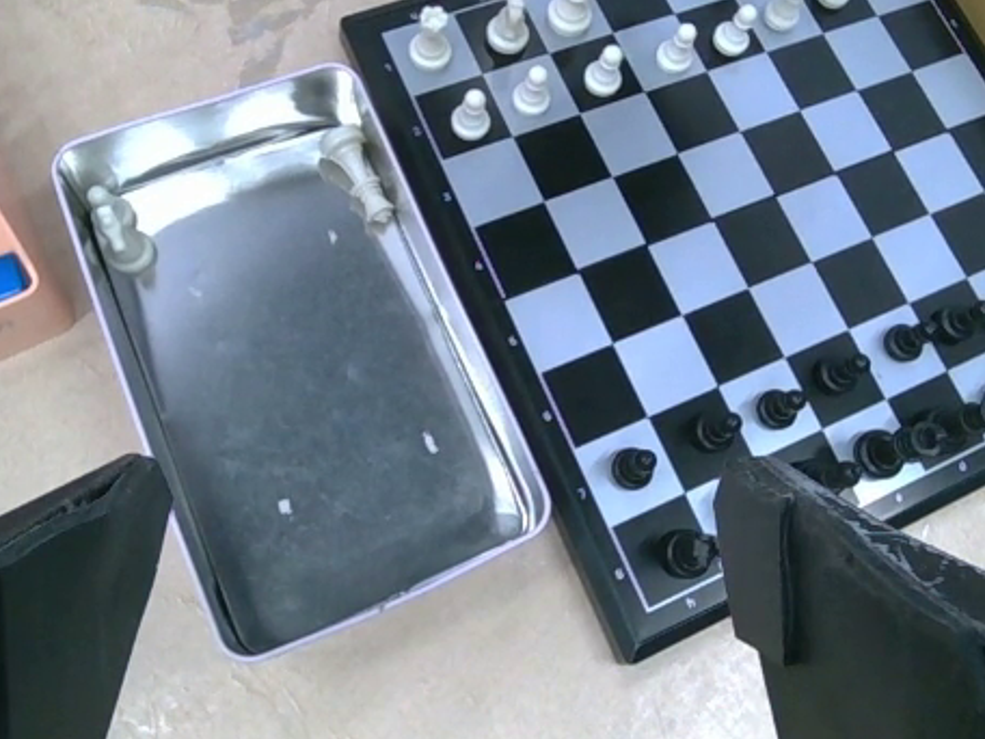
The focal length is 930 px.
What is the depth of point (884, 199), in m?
0.401
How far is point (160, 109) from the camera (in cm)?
38.7
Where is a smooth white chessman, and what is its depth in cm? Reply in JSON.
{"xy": [428, 46], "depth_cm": 38.6}
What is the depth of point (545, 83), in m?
0.374
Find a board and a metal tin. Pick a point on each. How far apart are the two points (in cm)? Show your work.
Board: at (700, 225), depth ≈ 38.5 cm
Metal tin: at (318, 409), depth ≈ 35.4 cm
Offset in the image plane ≈ 16.9 cm
Depth offset = 38.5 − 35.4 = 3.1 cm
Distance = √(offset in the image plane² + depth offset²) = √(16.9² + 3.1²) = 17.2 cm
